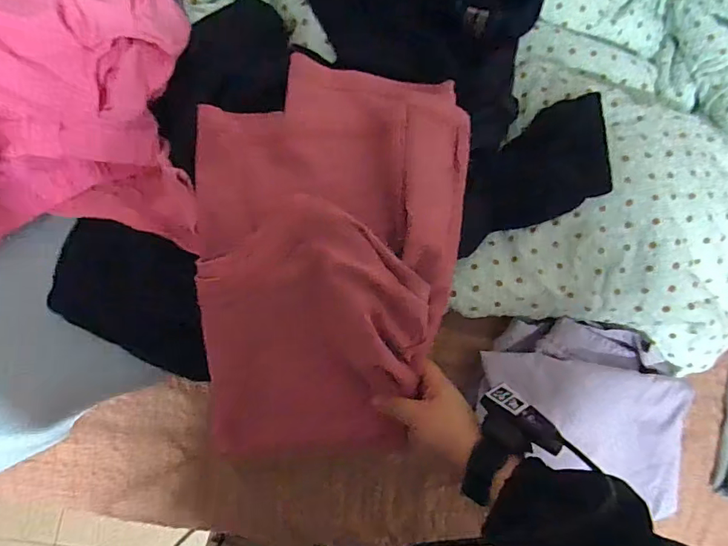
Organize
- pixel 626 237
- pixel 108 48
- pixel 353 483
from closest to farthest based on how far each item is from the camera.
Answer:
pixel 108 48 < pixel 626 237 < pixel 353 483

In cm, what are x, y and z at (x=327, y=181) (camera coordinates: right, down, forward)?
(-3.2, -8.2, 41.9)

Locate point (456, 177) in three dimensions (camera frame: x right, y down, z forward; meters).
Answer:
(0.087, -0.090, 0.442)

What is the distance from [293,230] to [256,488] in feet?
1.084

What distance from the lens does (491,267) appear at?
511mm

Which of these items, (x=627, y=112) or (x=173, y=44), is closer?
(x=173, y=44)

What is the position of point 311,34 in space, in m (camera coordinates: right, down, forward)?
(-0.056, -0.259, 0.510)

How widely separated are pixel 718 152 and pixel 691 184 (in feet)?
0.249

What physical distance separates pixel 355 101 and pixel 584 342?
1.241 feet

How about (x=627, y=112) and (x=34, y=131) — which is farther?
(x=627, y=112)

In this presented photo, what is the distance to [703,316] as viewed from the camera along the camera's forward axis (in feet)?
1.651

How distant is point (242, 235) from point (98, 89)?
19.0 cm

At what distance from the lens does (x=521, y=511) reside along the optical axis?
36.0 centimetres

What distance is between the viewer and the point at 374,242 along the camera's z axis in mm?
409

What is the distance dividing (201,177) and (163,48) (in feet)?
0.412

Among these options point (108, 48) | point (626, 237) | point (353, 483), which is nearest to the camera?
point (108, 48)

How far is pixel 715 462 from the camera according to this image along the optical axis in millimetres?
622

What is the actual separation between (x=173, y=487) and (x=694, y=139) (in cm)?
70.9

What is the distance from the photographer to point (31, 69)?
1.341ft

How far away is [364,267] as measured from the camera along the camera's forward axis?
0.408m

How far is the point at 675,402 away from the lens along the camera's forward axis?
20.81 inches

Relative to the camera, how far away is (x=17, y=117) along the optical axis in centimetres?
41.4

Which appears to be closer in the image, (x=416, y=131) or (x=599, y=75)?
(x=416, y=131)
